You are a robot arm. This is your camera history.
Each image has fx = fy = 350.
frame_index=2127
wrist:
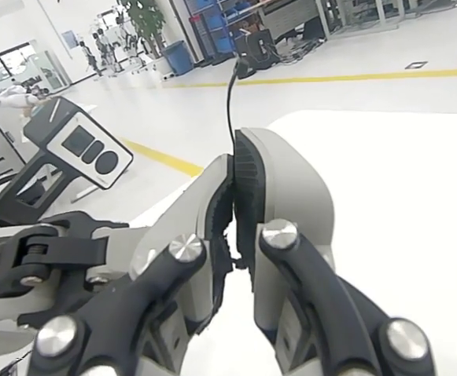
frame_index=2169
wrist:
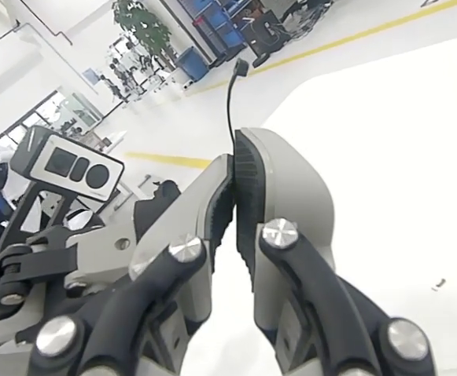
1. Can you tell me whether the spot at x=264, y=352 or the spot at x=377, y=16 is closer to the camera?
The spot at x=264, y=352 is closer.
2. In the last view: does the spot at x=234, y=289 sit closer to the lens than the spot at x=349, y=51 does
Yes
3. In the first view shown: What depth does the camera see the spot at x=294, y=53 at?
About 3.96 meters.
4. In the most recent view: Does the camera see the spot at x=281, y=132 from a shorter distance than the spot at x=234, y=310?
No
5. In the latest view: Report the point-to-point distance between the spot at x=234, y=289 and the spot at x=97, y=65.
roughly 7.36 meters
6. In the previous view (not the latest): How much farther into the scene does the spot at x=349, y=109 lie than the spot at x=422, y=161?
I'd say 1.89 meters.
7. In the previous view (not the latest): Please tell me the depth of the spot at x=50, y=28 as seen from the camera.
That's 6.37 meters.
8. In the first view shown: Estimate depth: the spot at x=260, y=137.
Roughly 0.11 meters from the viewpoint.
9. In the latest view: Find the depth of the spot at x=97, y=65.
Looks like 6.79 meters.
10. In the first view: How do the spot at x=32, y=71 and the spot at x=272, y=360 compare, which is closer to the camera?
Looks like the spot at x=272, y=360.
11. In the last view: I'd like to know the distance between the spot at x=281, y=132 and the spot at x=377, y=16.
I get 2.73 meters.
